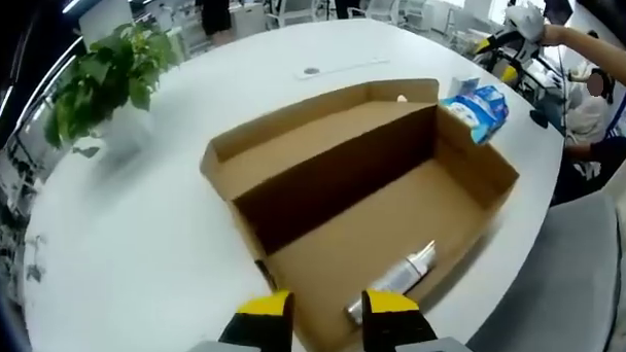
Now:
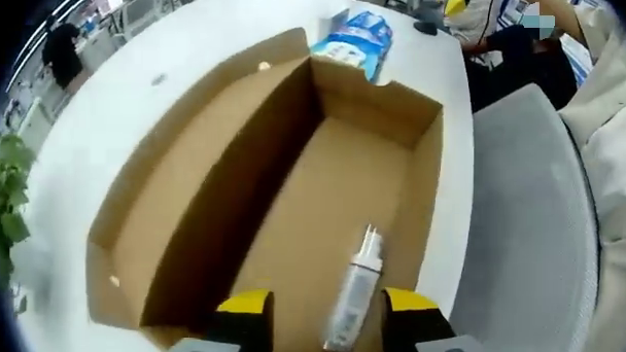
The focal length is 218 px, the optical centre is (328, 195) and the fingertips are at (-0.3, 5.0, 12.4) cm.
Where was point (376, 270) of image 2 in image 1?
[420, 273]
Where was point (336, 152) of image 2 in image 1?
[427, 186]
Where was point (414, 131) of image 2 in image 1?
[492, 193]
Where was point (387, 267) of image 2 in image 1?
[428, 276]
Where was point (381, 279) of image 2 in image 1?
[421, 282]
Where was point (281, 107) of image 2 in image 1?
[402, 133]
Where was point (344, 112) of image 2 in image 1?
[448, 160]
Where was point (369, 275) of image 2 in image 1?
[413, 274]
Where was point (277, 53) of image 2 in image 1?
[413, 92]
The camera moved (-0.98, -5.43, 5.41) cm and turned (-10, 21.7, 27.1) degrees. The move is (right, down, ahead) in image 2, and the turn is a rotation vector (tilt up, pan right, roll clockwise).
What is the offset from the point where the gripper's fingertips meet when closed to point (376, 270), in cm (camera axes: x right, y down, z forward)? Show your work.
In image 1: (420, 273)
Lens distortion: large, but it has little effect on this depth
Without the rotation = (420, 273) rotated by (10, -21.7, -27.1) degrees = (347, 202)
Parallax in y = 202 - 270 = -68 px
Pixels from centre = 202 - 195 = 7 px
Depth = (focal length × move down - pixels from centre × move ahead) / parallax = (218 × (-5.43) - 7 × 5.41) / (-68) = (-1183.74 - 37.87) / (-68) = -1221.61 / (-68) = 18.0 cm
Right of the camera ≈ 4.2 cm
Down from the camera ≈ 6.5 cm
Offset = (right, down, depth) - fingertips = (4.2, 6.5, 18.0) - (-0.3, 5.0, 12.4) = (4.5, 1.5, 5.6) cm
If I closed now, would that point be between the fingertips? no
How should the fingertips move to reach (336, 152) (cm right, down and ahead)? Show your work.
In image 1: (427, 186)
Lens distortion: too large to triangulate
Depth ≈ 25.4 cm
Right of the camera = (x - centre x) × depth / focal length = (336 - 328) × 25.4 / 218 = 0.9 cm
Down from the camera = (y - centre y) × depth / focal length = (152 - 195) × 25.4 / 218 = -5.0 cm
Offset = (right, down, depth) - fingertips = (0.9, -5.0, 25.4) - (-0.3, 5.0, 12.4) = (1.2, -10.0, 13.0) cm
If I closed now, would that point be between the fingertips? no
